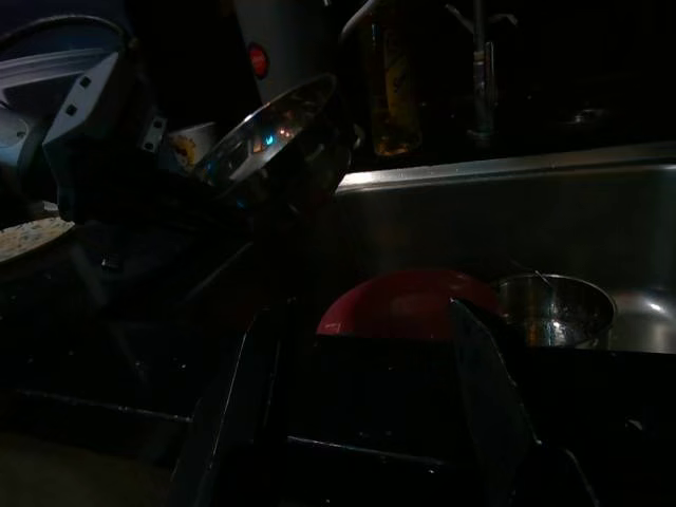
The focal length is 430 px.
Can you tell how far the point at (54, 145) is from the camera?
21.4 centimetres
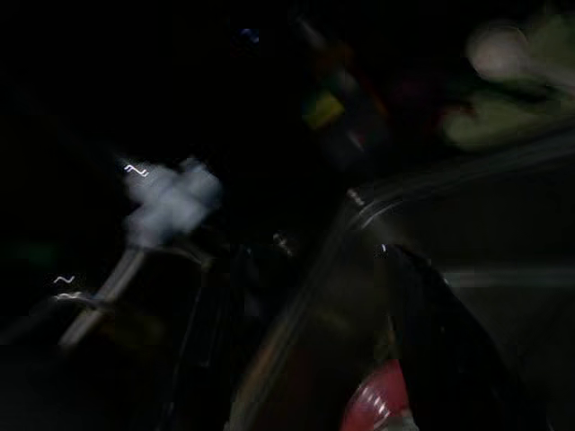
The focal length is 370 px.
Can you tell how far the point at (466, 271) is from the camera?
52.0 centimetres
